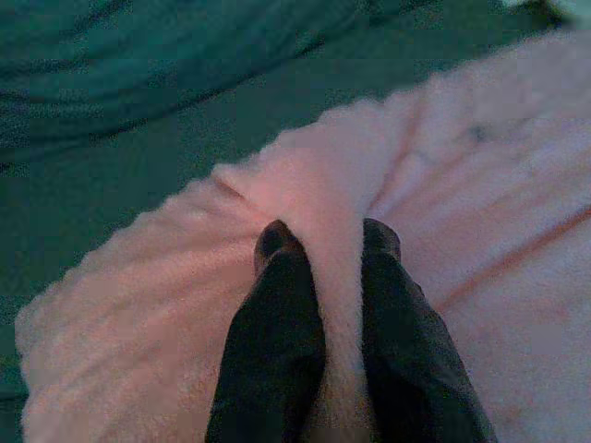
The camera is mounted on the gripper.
farther from viewpoint the spot at column 350, row 282 vs the spot at column 107, row 407 - the spot at column 107, row 407
viewer distance to the spot at column 457, row 145 - 12.9 centimetres
distant one of the spot at column 82, row 172, the spot at column 226, row 201 - the spot at column 82, row 172
camera range to the spot at column 100, row 190 - 33.2 centimetres
the spot at column 104, row 209 depth - 31.3 centimetres
